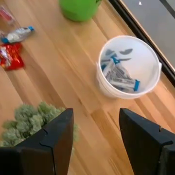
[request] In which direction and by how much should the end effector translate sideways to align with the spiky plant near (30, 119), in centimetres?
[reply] 10.5cm to the left
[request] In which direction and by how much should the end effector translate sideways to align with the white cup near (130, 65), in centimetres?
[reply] 11.9cm to the right
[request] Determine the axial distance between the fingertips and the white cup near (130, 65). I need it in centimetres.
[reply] 34.7cm
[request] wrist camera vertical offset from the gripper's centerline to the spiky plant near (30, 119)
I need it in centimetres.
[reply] 9.3cm down
